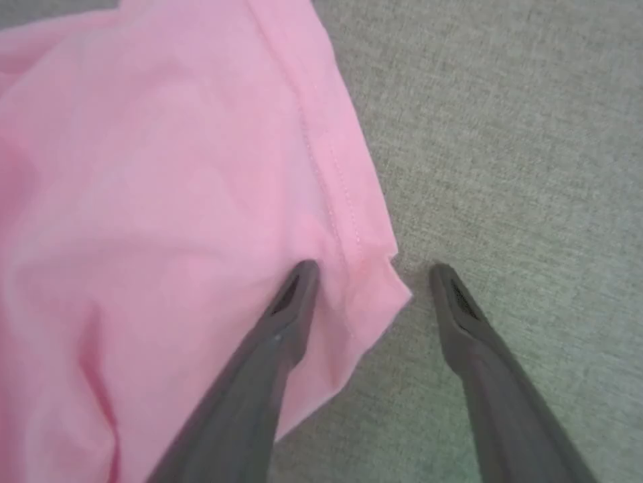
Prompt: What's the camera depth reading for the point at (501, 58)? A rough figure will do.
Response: 10cm

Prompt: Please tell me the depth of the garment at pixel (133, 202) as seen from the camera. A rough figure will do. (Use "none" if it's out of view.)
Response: 11cm

